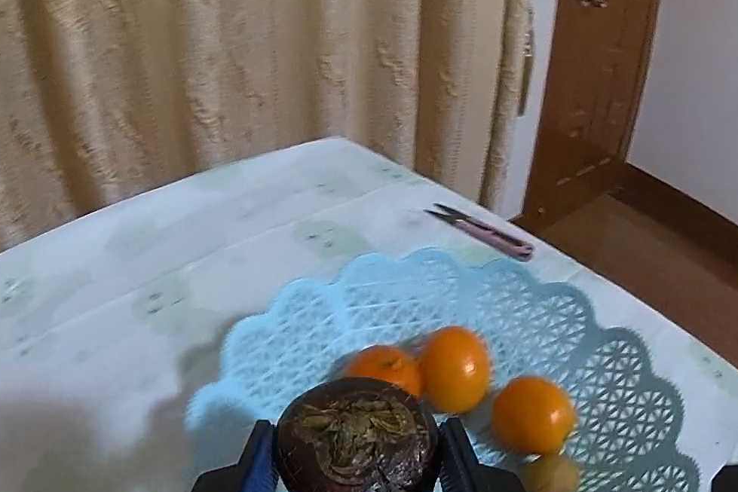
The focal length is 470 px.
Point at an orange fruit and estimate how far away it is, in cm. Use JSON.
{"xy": [452, 357], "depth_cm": 22.1}
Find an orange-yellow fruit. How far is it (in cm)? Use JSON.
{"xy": [532, 412], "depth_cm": 20.0}
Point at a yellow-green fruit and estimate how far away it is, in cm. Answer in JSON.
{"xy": [552, 476], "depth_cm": 18.3}
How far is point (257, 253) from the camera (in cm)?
34.1
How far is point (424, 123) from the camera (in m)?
0.840
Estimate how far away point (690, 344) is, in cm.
27.4
